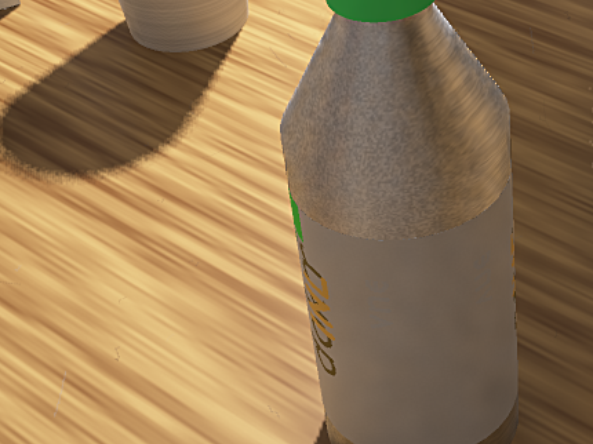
> What distance separates point (x=470, y=366) from the camera? Tell me briefly.
Point (x=470, y=366) sits about 16.7 inches away.
> Does point (x=270, y=149) appear closer to the camera than point (x=290, y=164) in this picture? Yes or no?
no
> So how far away from us is the bottle at pixel (x=404, y=219) in this picture? Tell me briefly.
The bottle at pixel (x=404, y=219) sits about 15.1 inches away.
> How far away does point (x=104, y=293) sit from the point where this was shot? Tell me briefly.
About 21.6 inches from the camera.
> the depth at point (x=475, y=281)? Tell me briefly.
Somewhere near 16.0 inches.
